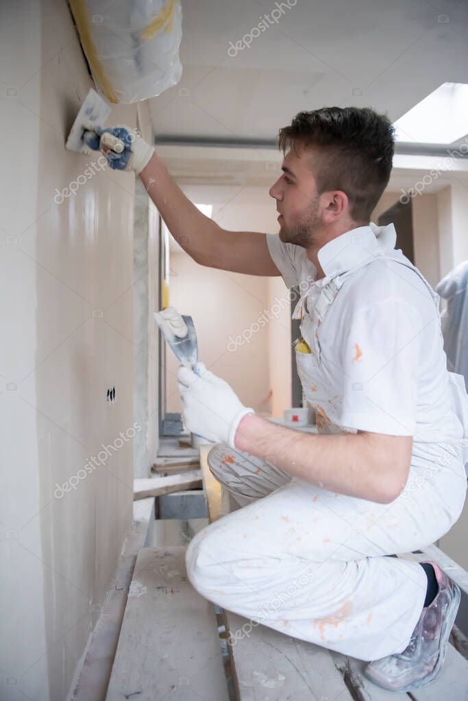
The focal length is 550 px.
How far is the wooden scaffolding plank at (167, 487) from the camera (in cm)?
315.4
